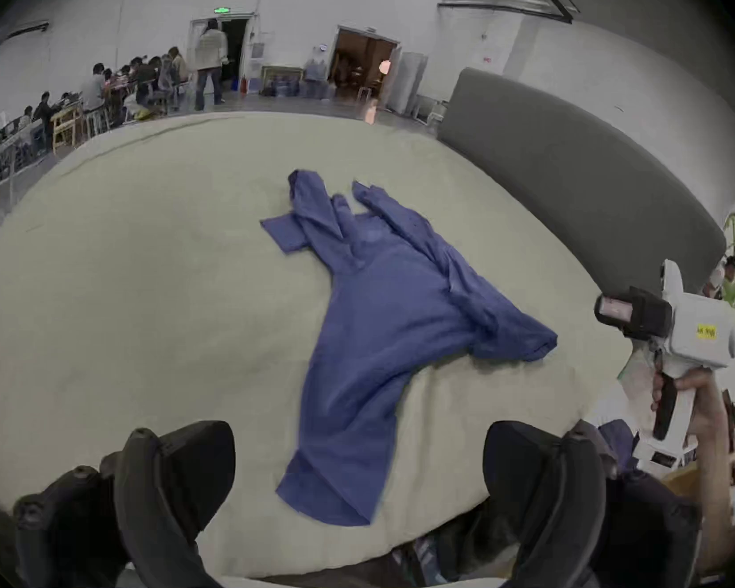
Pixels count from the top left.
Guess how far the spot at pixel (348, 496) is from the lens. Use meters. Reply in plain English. The spot at pixel (348, 496) sits 0.164 m from the camera.
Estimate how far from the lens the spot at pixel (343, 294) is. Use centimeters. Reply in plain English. The camera is separated from the spot at pixel (343, 294) by 31.2 cm.
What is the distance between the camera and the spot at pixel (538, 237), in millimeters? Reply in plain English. The spot at pixel (538, 237) has a depth from the camera of 698 mm.
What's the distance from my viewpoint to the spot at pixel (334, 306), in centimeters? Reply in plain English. In this image, the depth of the spot at pixel (334, 306) is roughly 29.7 cm.
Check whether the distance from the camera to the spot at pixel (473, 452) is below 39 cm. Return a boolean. True
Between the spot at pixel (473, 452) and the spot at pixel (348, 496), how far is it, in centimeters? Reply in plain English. The distance separating the spot at pixel (348, 496) and the spot at pixel (473, 452) is roughly 14.1 cm.
